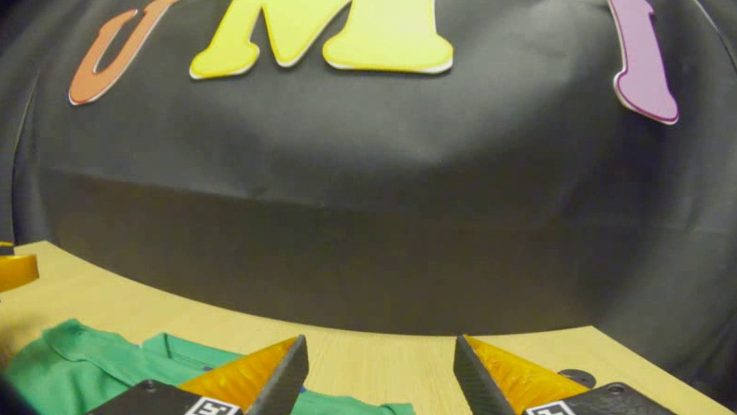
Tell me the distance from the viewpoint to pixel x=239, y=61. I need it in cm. 31.0 centimeters
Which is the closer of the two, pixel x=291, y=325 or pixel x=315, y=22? pixel x=315, y=22
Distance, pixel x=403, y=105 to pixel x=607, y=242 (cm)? 32.6 centimeters
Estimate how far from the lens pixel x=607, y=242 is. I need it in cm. 29.5 centimeters
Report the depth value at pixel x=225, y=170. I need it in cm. 30.7 centimeters
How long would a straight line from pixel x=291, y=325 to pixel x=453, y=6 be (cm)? 51.4 centimeters
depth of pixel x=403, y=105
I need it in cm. 29.3 centimeters
